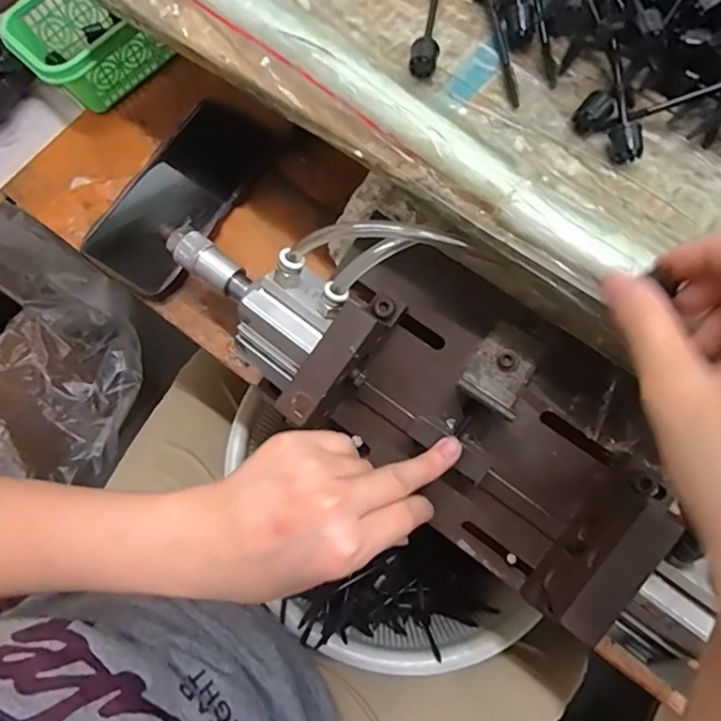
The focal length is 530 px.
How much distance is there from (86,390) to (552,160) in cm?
62.4

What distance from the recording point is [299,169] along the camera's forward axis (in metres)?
0.424

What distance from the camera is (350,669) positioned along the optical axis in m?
0.487

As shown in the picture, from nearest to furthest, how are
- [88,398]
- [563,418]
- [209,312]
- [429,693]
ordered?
[563,418] → [209,312] → [429,693] → [88,398]

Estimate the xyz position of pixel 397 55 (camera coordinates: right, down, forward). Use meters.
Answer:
(0.021, -0.169, 0.285)

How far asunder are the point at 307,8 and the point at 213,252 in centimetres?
15.0

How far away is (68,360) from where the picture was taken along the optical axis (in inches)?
27.44

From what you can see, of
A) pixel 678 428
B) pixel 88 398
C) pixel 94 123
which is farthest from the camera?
pixel 88 398

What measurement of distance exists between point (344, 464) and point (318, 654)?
0.310 meters

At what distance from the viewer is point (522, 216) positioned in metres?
0.246

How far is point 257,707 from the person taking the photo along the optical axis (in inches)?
12.65

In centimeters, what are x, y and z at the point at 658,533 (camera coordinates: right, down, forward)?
(13.8, 8.0, 24.7)

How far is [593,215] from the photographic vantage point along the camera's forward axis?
24.7cm

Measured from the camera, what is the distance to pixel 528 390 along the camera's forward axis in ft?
1.067

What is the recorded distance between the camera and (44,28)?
42.5 centimetres

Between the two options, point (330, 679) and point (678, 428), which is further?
point (330, 679)

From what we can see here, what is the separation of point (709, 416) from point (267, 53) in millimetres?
269

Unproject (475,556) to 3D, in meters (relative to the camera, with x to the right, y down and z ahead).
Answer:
(0.072, 0.122, 0.333)

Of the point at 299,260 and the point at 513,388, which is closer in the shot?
the point at 299,260

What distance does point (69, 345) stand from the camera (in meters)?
0.704

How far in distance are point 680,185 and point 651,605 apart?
208mm

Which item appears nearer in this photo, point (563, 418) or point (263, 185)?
point (563, 418)

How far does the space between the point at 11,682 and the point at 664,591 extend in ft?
0.942
